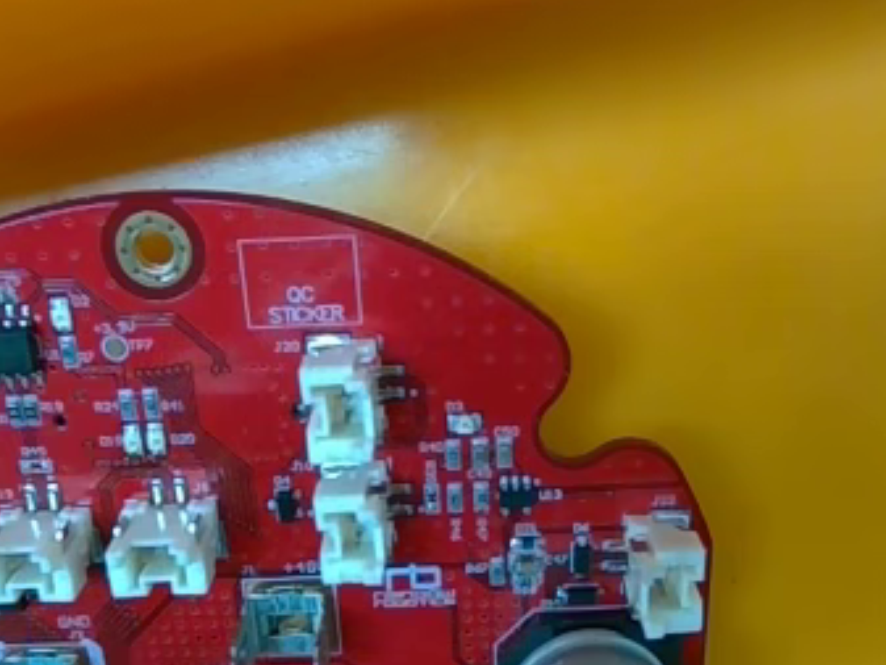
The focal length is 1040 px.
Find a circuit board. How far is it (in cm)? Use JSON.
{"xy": [161, 403], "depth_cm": 9.3}
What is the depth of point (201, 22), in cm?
9.1
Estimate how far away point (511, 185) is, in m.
0.095
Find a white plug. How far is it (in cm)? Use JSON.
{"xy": [666, 579], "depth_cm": 9.8}
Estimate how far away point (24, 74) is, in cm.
9.2
